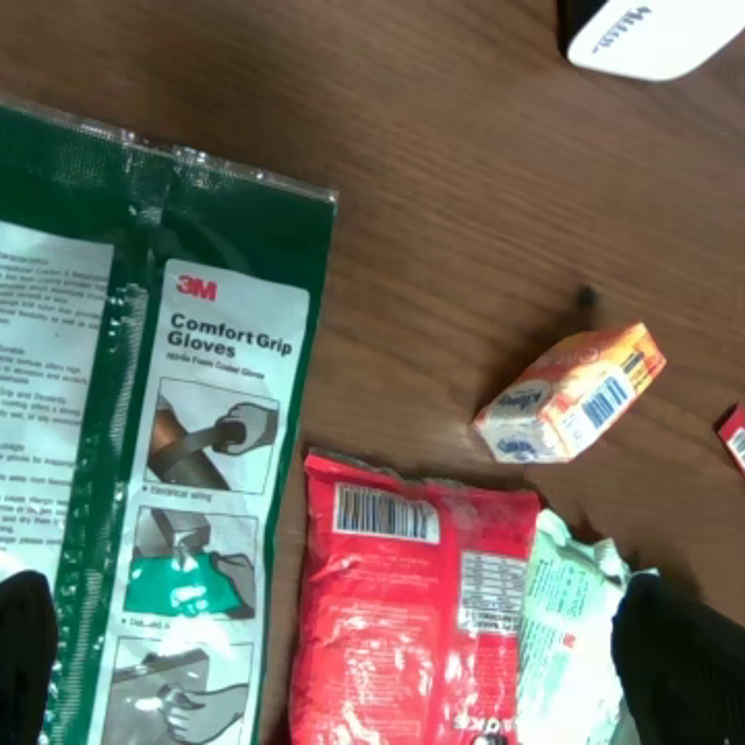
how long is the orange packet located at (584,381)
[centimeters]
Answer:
I'd put the orange packet located at (584,381) at 8.6 centimeters.
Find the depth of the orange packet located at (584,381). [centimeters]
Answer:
I'd say 28.1 centimeters.
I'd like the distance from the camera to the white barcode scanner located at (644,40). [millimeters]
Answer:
336 millimeters, roughly.
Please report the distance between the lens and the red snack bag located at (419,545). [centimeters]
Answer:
Maybe 26.5 centimeters.
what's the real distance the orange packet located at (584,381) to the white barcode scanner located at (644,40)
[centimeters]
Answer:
Roughly 18.8 centimeters.
